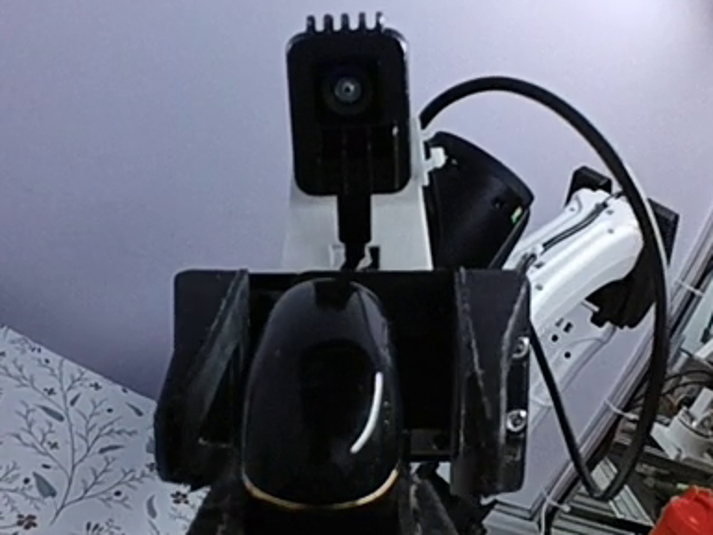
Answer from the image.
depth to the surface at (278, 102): 66 cm
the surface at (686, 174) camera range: 69 cm
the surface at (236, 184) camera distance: 68 cm
